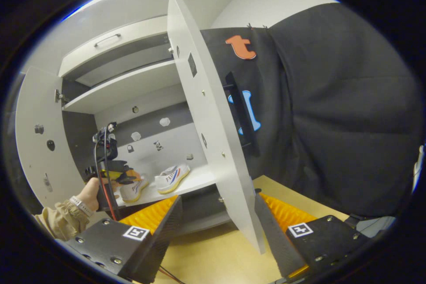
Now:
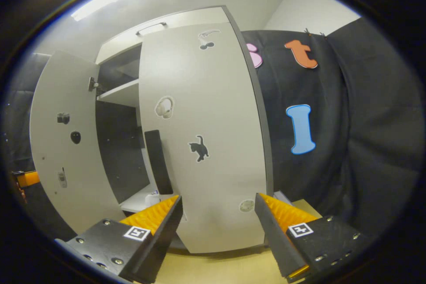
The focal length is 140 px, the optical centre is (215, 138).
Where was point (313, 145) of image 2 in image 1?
[258, 124]
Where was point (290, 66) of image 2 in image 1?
[230, 59]
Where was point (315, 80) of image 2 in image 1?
[253, 68]
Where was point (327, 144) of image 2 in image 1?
[271, 122]
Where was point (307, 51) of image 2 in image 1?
[246, 44]
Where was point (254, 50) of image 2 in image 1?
hidden
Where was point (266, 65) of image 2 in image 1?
hidden
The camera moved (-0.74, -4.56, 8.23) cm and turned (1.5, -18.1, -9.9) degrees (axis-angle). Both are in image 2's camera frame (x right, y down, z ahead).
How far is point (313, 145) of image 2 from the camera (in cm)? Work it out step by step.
In image 1: (258, 124)
Lens distortion: too large to triangulate
Depth by eye ~ 64.0 cm
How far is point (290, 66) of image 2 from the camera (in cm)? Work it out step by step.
In image 1: (230, 59)
Lens distortion: too large to triangulate
Depth by eye ~ 63.5 cm
